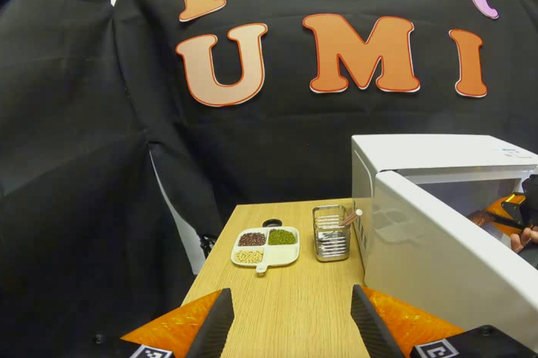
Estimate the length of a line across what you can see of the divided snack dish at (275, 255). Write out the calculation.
Real size ≈ 16.0 cm
Edges: (231, 249), (299, 249)
Size in the image = 299 - 231 = 68 px
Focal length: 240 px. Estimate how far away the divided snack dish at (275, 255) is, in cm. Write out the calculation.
Distance = focal length * real size / size in the image = 240 * 16.0 / 68 = 56.5 cm
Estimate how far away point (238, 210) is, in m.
0.785
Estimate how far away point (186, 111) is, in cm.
79.4
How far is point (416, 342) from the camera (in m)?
0.073
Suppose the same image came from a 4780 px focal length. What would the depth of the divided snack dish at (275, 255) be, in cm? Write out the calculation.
Distance = focal length * real size / size in the image = 4780 * 16.0 / 68 = 1124.7 cm
